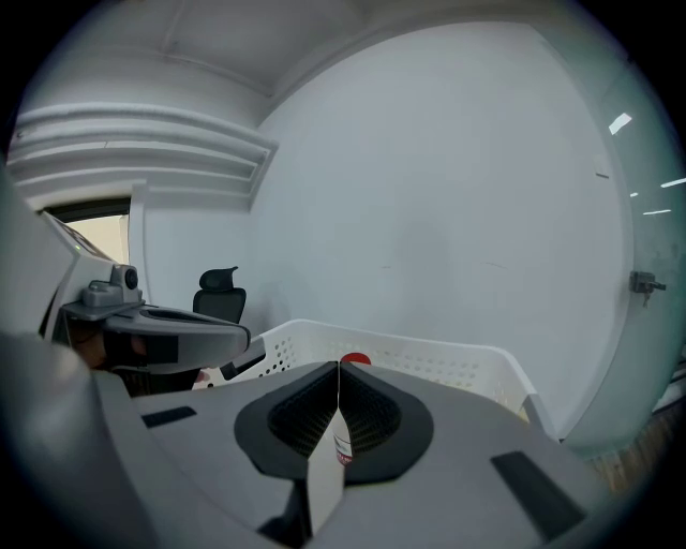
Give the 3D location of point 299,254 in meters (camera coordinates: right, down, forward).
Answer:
(-0.274, -0.168, 1.029)

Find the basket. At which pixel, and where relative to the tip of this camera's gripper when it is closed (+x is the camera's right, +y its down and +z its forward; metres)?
(430, 347), offset (0.126, 0.038, 0.087)

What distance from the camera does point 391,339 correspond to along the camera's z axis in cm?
21.9

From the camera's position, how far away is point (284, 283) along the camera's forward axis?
117.6cm

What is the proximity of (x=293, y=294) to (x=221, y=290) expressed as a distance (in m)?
0.48

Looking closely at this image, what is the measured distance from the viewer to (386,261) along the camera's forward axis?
2.343 ft

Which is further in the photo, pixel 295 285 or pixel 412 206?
pixel 295 285

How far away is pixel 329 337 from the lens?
26.8 cm

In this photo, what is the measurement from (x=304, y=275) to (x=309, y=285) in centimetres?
7.5

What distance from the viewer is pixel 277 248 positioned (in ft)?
3.80

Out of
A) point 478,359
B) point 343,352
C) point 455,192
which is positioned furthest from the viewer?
point 455,192

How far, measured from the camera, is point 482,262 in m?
0.49

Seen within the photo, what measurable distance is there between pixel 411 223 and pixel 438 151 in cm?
32.7

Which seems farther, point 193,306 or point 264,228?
point 264,228

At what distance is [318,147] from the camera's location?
80.2 cm

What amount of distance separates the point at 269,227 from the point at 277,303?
2.028 ft

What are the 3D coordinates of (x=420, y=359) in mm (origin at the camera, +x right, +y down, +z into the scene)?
(111, 111, 201)

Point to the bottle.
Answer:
(343, 450)

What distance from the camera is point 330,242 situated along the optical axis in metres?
0.87
